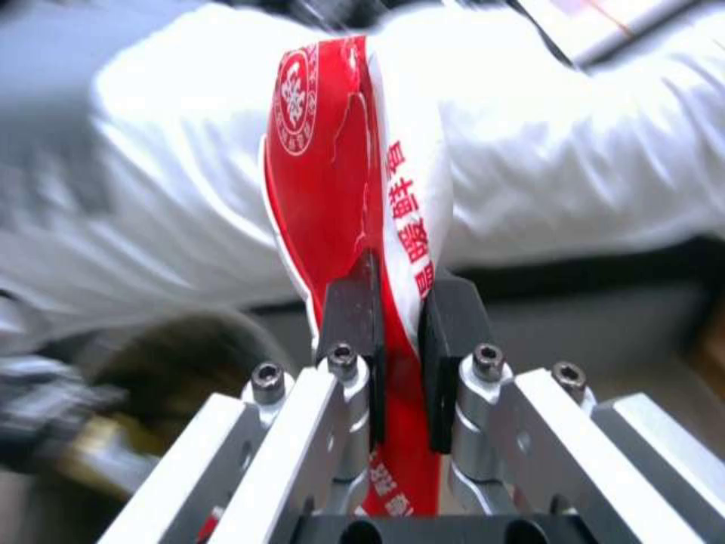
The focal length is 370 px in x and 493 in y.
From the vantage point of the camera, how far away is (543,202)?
495 mm

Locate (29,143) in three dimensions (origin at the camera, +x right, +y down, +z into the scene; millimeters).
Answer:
(-393, -114, 433)

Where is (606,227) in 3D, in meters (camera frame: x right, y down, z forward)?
(0.344, -0.047, 0.514)

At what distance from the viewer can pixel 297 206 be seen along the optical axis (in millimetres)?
142

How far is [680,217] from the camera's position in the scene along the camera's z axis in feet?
1.696

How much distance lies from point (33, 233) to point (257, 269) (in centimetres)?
28.4

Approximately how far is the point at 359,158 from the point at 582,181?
0.477m

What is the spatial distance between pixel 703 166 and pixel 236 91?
62.4 cm

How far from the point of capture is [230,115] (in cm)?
44.3

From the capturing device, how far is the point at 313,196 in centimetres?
13.6

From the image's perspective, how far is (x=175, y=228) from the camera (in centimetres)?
46.7

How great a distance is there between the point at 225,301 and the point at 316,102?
17.48 inches

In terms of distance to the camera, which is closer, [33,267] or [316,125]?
[316,125]

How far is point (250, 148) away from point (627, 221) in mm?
517

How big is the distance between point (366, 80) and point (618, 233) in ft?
1.782

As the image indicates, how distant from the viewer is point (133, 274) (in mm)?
497

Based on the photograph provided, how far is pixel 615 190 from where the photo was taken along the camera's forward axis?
0.498 m

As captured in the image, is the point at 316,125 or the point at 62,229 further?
the point at 62,229

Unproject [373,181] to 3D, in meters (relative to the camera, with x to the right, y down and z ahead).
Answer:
(0.003, -0.022, 0.119)

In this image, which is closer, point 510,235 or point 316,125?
point 316,125

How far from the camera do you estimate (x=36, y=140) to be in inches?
17.02
